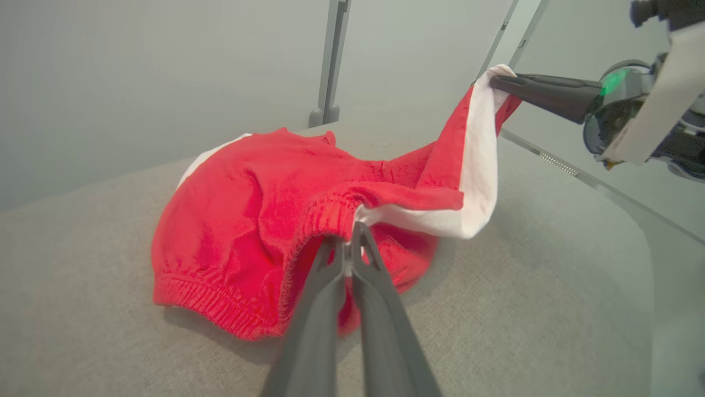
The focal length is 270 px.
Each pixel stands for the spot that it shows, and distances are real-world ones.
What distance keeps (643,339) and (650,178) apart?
783 mm

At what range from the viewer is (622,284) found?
318 millimetres

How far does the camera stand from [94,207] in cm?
22.3

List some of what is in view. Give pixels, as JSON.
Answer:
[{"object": "garment", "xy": [248, 220]}]

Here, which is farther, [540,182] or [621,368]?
[540,182]

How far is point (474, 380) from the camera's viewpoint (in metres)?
0.189

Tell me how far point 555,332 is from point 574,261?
0.432 ft

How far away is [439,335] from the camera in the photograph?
0.204m

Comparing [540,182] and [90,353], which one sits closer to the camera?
[90,353]

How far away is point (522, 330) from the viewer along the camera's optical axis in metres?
0.229

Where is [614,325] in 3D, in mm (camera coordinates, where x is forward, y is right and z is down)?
(268, 273, 121)

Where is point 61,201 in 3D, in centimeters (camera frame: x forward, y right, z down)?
(22.3, -25.1, -0.6)

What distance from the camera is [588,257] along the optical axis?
33.9 centimetres

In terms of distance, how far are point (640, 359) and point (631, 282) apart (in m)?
0.127

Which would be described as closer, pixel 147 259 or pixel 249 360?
pixel 249 360

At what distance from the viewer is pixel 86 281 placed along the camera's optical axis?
0.173 m

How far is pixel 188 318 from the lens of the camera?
170 mm

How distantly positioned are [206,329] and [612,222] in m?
0.579
